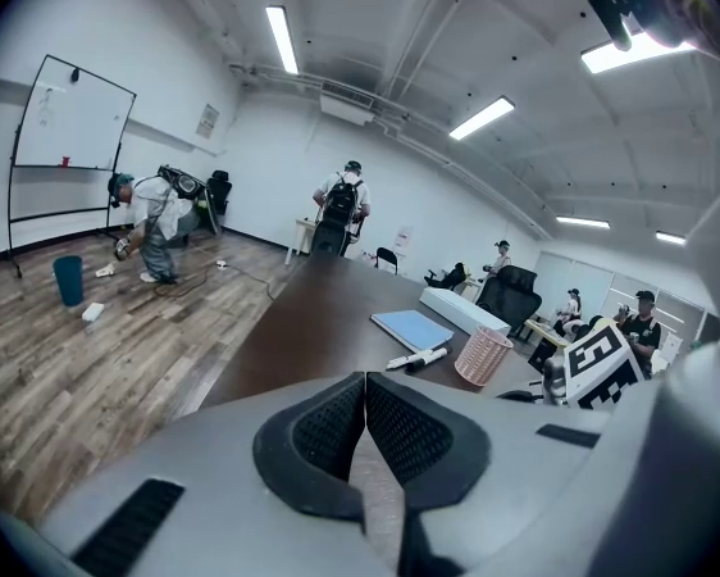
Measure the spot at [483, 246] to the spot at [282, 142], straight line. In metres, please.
4.93 m.
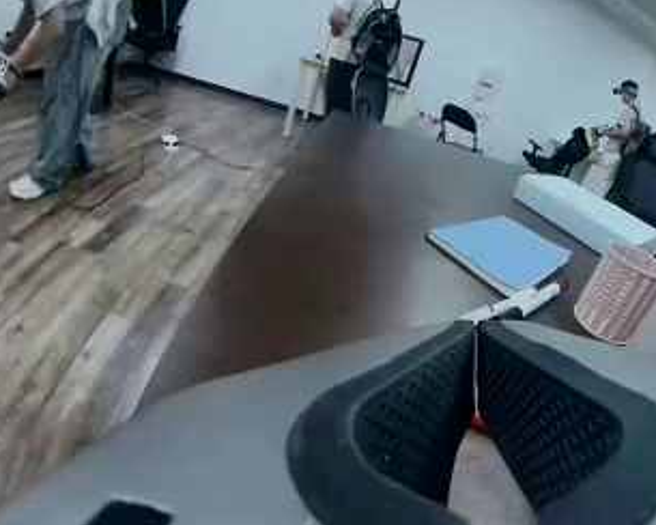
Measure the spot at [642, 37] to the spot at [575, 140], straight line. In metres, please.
2.20 m.
